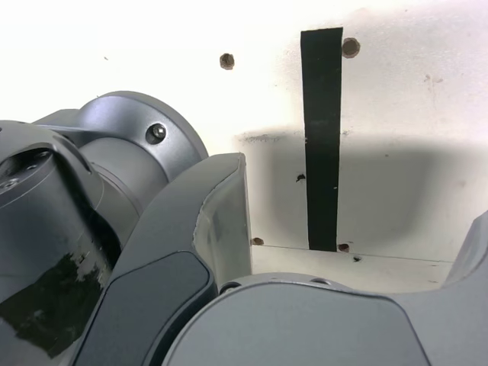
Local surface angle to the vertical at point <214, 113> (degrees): 90 degrees
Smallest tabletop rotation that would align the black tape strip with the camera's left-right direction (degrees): 82 degrees
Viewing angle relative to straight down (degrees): 37 degrees
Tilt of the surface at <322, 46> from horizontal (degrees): 1 degree
